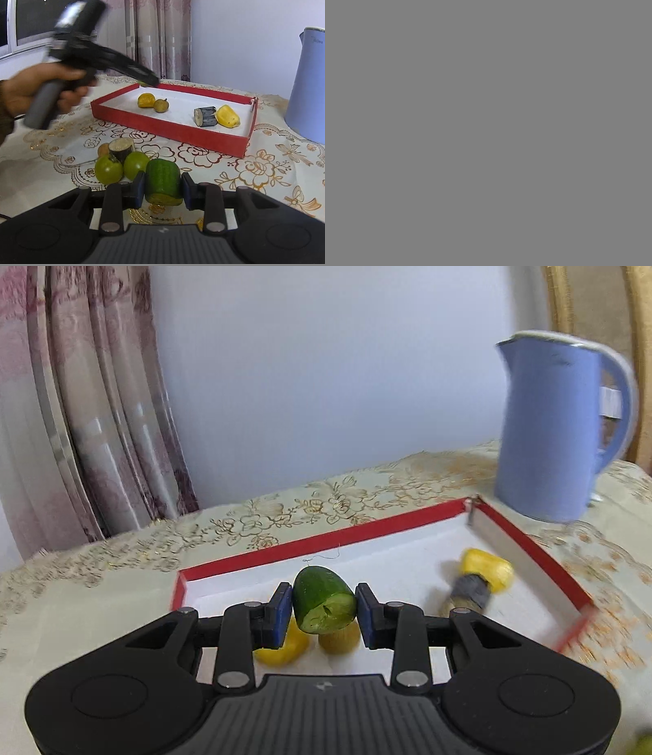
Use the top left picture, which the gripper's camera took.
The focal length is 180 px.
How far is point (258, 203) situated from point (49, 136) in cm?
35.7

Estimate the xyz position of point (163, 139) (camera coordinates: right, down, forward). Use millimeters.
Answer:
(2, 12, 288)

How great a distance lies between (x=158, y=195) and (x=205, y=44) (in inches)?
50.20

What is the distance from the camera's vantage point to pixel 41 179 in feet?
0.669

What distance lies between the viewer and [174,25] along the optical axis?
3.333 feet

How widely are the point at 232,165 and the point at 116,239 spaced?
0.205m

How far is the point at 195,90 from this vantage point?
1.392 feet

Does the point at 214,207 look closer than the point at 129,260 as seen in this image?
No

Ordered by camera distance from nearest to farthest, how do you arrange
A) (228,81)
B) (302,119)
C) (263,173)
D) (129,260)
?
(129,260) → (263,173) → (302,119) → (228,81)

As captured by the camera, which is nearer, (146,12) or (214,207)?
(214,207)

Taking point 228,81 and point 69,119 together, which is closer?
point 69,119

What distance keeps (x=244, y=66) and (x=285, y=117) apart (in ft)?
2.538

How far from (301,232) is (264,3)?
3.710ft

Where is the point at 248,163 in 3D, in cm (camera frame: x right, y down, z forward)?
(11.8, 4.3, 22.5)

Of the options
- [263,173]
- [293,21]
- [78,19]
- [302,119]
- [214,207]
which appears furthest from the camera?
[293,21]

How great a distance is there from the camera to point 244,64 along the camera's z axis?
3.210 feet

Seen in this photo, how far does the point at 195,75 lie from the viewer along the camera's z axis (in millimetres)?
1315

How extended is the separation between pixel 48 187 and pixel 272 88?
3.618ft

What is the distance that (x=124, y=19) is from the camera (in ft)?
2.744

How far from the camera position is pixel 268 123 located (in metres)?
0.331

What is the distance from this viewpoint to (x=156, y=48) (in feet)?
3.195

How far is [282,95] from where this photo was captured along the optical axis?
845mm

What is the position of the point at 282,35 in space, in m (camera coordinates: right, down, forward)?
(0.647, -0.521, 0.700)
